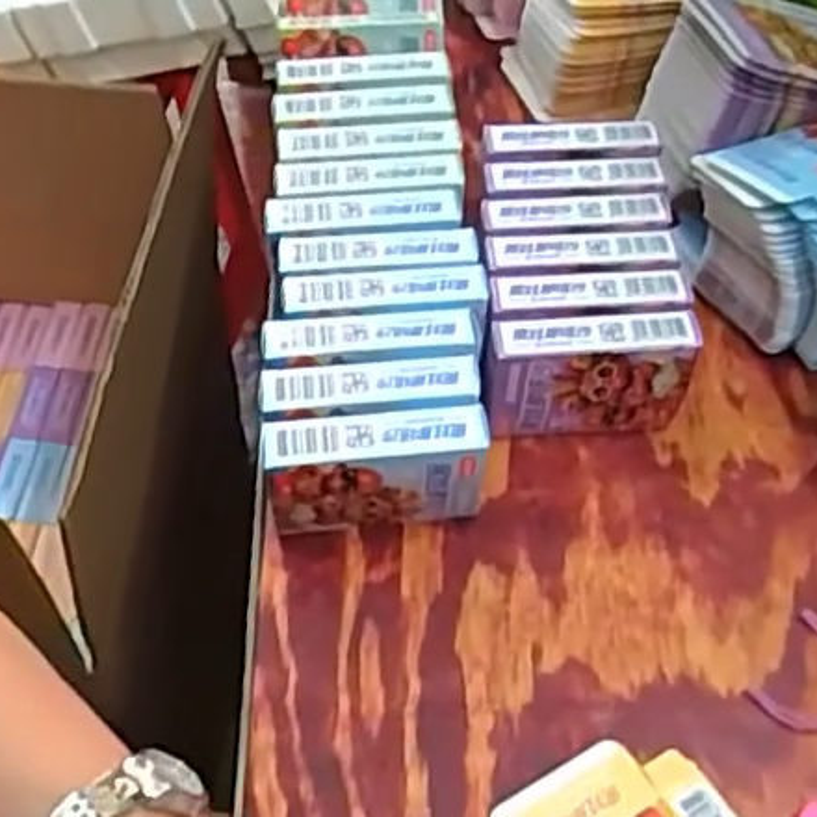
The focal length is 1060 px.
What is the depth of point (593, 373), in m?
0.483
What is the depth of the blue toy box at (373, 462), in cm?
46.0
